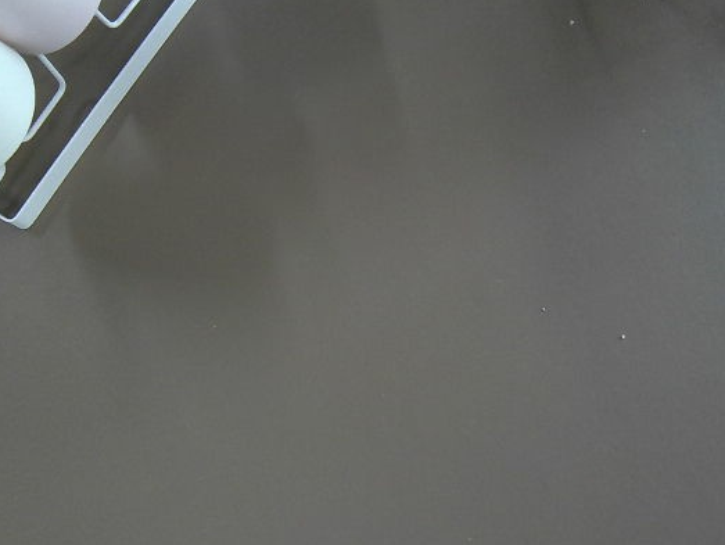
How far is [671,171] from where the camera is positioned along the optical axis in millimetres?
350

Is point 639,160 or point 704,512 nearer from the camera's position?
point 704,512

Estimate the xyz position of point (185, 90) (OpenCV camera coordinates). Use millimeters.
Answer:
(-106, -109, 391)

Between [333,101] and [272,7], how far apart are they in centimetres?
7.6

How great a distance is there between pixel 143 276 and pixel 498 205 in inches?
7.95

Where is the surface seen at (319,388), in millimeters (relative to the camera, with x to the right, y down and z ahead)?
(-23, 62, 340)

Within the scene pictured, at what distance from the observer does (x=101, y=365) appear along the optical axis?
355 mm

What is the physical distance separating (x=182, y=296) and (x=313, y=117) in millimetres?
127

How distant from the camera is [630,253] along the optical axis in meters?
0.34

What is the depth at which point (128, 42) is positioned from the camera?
39.8 cm

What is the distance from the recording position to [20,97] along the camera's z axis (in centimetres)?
29.4

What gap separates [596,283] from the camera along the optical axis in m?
0.34

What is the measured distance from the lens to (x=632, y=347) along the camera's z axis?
0.33 meters

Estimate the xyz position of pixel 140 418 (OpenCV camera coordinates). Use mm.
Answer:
(-119, 78, 346)

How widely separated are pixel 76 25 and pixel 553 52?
0.833 feet

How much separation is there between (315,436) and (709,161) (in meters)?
0.26

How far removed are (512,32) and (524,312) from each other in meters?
0.17

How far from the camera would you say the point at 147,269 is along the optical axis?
366 mm

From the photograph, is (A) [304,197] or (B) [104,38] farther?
(B) [104,38]

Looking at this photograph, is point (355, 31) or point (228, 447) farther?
point (355, 31)

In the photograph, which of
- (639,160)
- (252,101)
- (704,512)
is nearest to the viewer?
(704,512)

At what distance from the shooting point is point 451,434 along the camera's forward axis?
0.33 metres

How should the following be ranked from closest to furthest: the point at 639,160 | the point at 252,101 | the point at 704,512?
the point at 704,512, the point at 639,160, the point at 252,101
